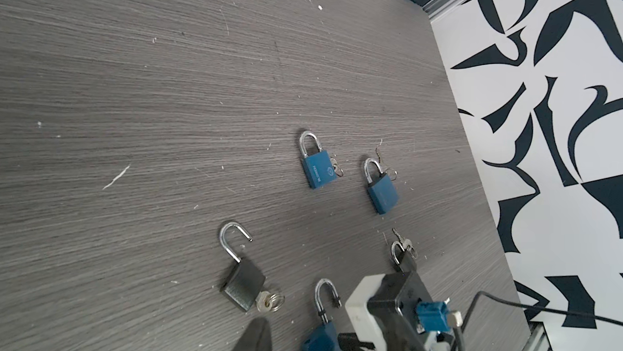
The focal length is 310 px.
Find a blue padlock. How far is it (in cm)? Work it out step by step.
Location: (321, 166)
Edges: (302, 133), (327, 182)
Size in the image = √((327 − 302)² + (182 − 133)²) = 55 px
Actual size ≈ 6.4 cm
Distance from the camera = focal length × actual size ÷ size in the image = 310 × 6.4 ÷ 55 = 36.1 cm
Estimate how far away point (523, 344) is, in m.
0.595
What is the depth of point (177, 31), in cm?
30.2
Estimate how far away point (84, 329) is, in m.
0.198
